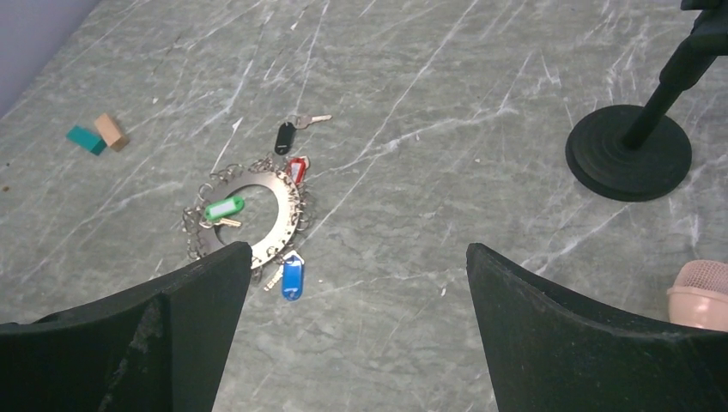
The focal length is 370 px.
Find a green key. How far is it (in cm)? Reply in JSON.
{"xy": [228, 206], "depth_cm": 46.4}
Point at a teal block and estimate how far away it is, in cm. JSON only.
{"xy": [81, 136], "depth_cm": 57.8}
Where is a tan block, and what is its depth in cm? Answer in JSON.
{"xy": [105, 124], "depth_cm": 57.6}
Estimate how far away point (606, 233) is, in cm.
35.6
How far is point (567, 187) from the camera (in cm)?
38.4
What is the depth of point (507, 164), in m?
0.409
